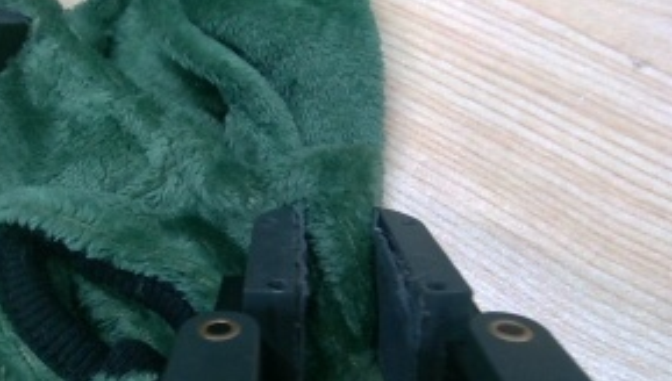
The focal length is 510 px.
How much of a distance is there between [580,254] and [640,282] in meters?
0.012

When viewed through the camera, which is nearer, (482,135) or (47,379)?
(47,379)

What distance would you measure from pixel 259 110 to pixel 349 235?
31mm

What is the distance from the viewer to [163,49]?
0.371 ft

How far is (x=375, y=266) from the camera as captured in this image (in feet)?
0.293

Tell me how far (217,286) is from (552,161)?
85mm

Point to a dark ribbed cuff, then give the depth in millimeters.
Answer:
(47, 312), 81 millimeters

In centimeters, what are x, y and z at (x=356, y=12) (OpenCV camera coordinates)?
(0.4, -3.8, 11.2)

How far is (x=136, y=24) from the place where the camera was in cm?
13.2

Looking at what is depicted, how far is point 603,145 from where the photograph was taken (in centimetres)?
12.5

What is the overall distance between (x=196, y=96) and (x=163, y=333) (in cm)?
5.2

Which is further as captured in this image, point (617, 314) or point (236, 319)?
point (617, 314)

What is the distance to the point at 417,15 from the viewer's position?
0.148 m

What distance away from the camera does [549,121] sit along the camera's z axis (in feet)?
0.423

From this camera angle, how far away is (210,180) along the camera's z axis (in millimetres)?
94

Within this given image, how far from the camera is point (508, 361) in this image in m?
0.063

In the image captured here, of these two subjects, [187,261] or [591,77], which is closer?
[187,261]

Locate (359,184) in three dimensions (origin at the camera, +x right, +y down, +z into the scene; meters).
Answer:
(0.004, -0.001, 0.094)
